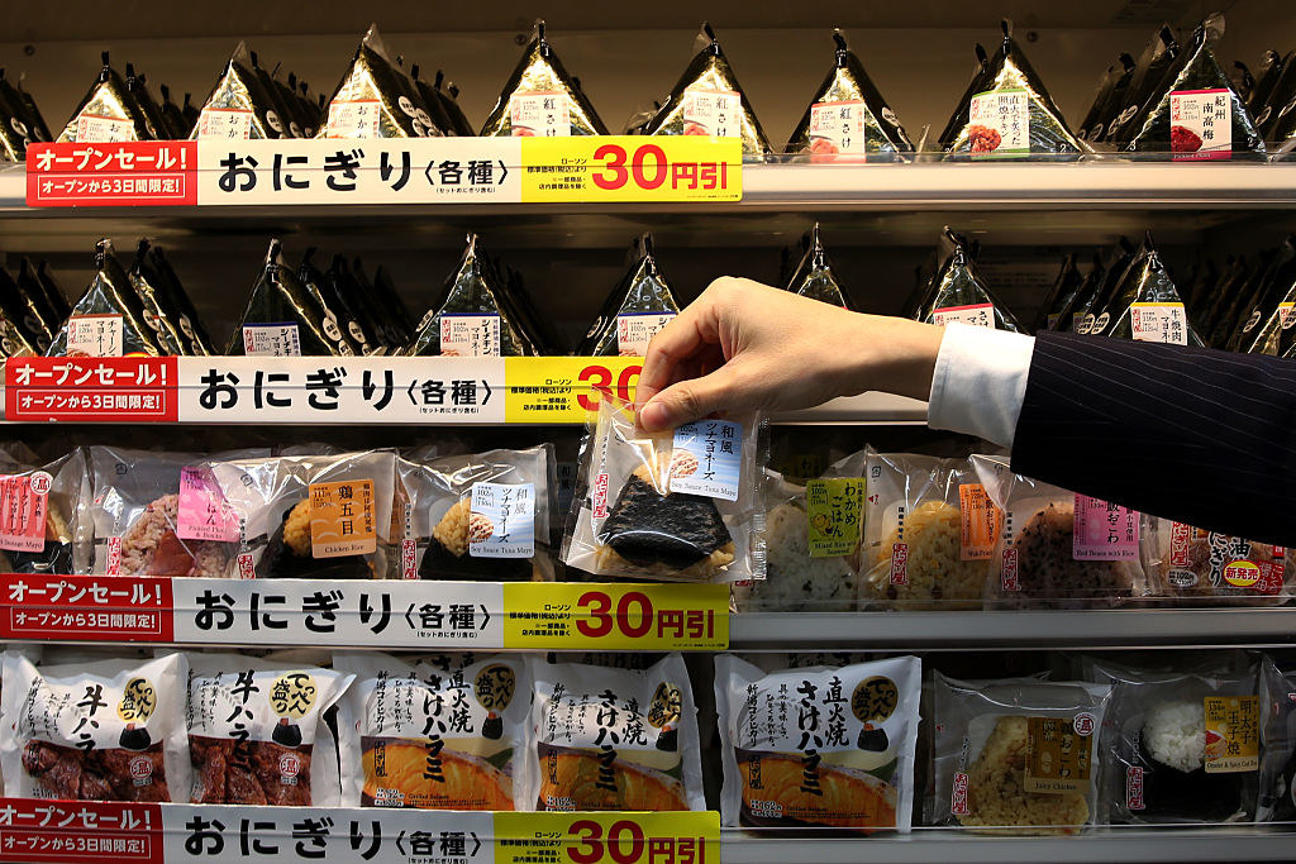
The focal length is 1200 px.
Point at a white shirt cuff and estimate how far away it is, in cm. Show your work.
Location: (980, 382)
Edges: (968, 433), (991, 329)
Span in the image = √((991 − 968)² + (433 − 329)²) = 107 px
Actual span ≈ 5.8 cm
Depth = focal length × actual span / span in the image = 1200 × 5.8 / 107 = 65.0 cm
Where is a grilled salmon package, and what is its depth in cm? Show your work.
Location: (819, 745)
Edges: (720, 745), (915, 745)
Span in the image = 915 − 720 = 195 px
Actual span ≈ 13.4 cm
Depth = focal length × actual span / span in the image = 1200 × 13.4 / 195 = 82.5 cm
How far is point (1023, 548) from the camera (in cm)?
83.0
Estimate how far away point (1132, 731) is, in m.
0.84
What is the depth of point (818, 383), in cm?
70.0
